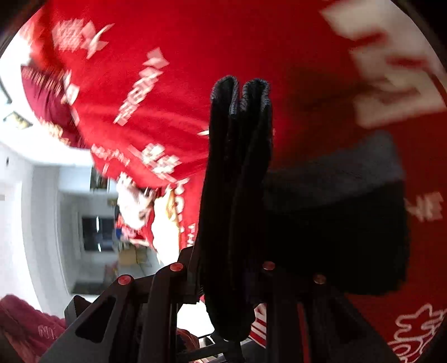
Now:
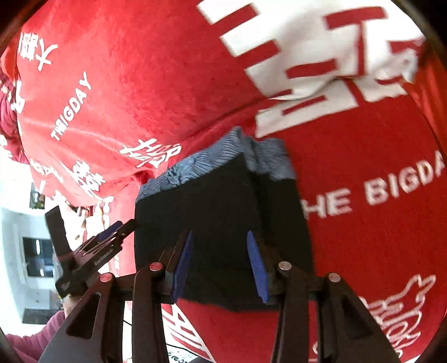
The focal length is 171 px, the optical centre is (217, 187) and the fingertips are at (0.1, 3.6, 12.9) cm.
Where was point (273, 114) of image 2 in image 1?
[370, 103]
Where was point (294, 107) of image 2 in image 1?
[389, 97]
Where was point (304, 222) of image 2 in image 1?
[406, 223]
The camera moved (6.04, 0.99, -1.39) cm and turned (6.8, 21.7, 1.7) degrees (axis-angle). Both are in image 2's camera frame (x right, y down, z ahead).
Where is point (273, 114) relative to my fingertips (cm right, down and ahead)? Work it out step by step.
In image 1: (370, 103)
Lens distortion: too large to triangulate
Depth ≈ 24.3 cm
Right of the camera ≈ 8.8 cm
Down from the camera ≈ -11.6 cm
Offset = (right, down, depth) − fingertips = (8.8, -11.6, 24.3) − (0.1, 3.6, 12.9) = (8.7, -15.2, 11.4) cm
Between the fingers? no
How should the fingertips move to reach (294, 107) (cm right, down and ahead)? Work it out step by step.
In image 1: (389, 97)
Lens distortion: too large to triangulate
Depth ≈ 22.3 cm
Right of the camera ≈ 11.7 cm
Down from the camera ≈ -12.4 cm
Offset = (right, down, depth) − fingertips = (11.7, -12.4, 22.3) − (0.1, 3.6, 12.9) = (11.6, -16.0, 9.4) cm
Between the fingers? no
